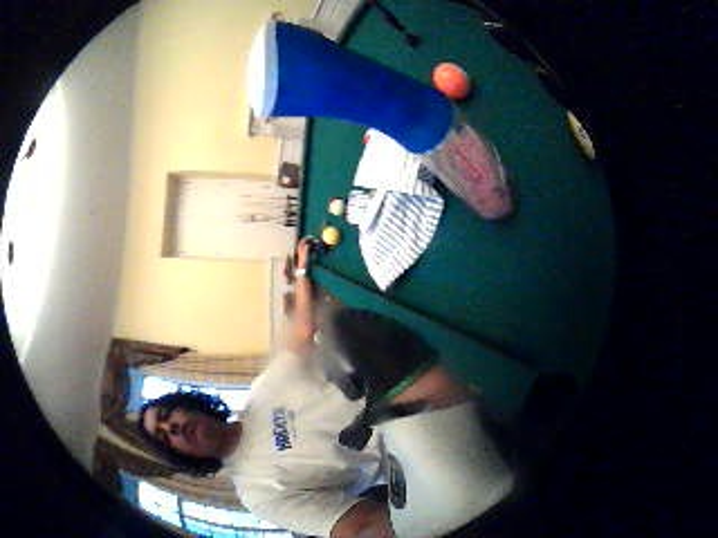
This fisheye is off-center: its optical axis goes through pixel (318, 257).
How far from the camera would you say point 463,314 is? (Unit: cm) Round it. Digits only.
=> 18
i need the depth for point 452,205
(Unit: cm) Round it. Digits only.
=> 20
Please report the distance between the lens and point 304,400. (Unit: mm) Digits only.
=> 414
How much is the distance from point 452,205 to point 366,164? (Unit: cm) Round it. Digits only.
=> 18
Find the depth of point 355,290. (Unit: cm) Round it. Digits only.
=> 38
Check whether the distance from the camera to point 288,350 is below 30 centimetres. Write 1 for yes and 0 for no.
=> 0
